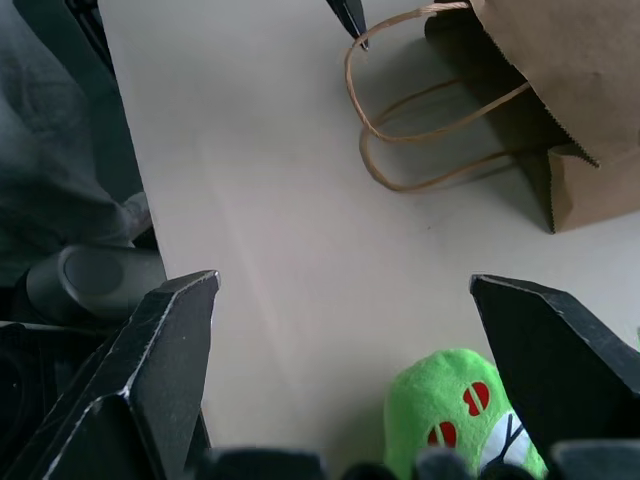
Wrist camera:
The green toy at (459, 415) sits 0.139 m from the camera.
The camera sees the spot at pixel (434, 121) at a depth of 0.272 m.
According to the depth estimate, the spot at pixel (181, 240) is 0.246 m from the camera.
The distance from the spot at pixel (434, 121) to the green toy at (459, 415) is 0.199 m.
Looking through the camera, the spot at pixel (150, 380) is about 0.062 m away.
